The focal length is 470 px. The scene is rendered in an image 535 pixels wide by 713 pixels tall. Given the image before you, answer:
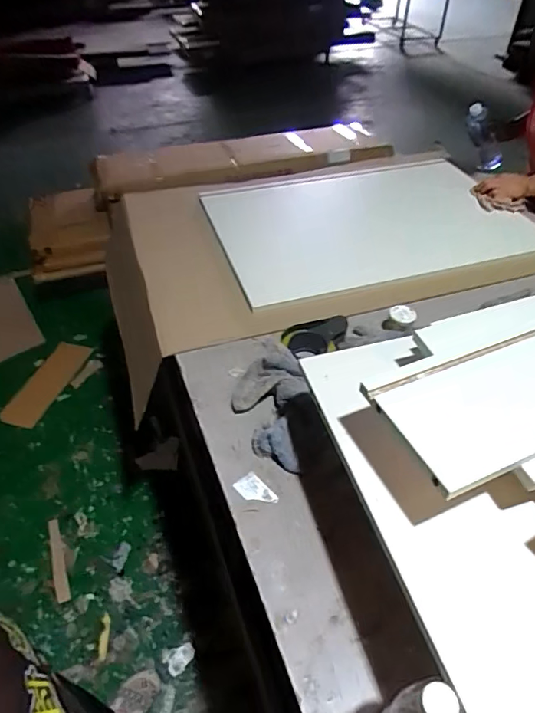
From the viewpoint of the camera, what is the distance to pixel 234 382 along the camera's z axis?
35.90 inches

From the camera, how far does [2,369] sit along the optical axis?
6.887 ft

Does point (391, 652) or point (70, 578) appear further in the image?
point (70, 578)

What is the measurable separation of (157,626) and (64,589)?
31.7 centimetres

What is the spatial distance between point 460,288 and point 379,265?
78.5 centimetres

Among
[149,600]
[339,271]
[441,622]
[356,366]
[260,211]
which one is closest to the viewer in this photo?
[441,622]

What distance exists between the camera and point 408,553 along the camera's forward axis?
51.3cm

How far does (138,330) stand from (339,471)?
1522 mm

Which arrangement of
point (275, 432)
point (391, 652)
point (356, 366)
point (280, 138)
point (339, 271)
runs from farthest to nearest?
point (280, 138) > point (339, 271) > point (275, 432) > point (356, 366) > point (391, 652)

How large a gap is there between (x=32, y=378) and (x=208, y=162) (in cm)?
142.4

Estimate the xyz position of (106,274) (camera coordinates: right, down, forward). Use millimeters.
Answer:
(-764, -387, 2205)

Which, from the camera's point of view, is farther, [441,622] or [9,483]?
[9,483]

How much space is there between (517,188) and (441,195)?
0.348 m

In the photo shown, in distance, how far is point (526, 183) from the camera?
1219 millimetres

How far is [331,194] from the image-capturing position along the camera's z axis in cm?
153.7

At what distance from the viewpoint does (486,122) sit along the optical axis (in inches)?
51.17

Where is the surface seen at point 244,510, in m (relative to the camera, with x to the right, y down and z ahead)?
(-0.036, 0.239, 0.719)

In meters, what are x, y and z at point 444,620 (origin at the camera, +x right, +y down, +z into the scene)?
(0.178, 0.266, 0.468)

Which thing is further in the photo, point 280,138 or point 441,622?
point 280,138

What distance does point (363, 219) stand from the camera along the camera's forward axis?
5.459 feet

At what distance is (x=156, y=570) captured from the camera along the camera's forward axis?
1391 mm

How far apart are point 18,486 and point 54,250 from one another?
1145 mm

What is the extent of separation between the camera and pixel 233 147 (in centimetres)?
240.9
